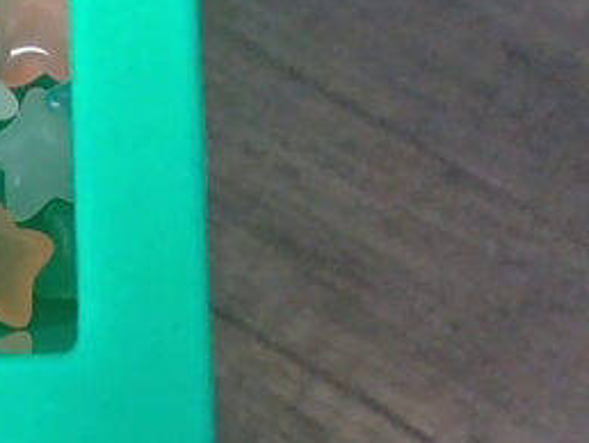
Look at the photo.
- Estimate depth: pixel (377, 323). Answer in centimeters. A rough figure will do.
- 15 centimeters
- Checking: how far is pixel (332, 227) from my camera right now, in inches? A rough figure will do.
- 6 inches
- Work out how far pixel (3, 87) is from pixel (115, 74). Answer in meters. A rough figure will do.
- 0.07 meters
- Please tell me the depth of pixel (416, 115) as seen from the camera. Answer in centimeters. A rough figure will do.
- 15 centimeters
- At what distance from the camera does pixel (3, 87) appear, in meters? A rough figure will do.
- 0.14 meters
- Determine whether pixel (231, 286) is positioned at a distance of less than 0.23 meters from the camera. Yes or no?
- yes
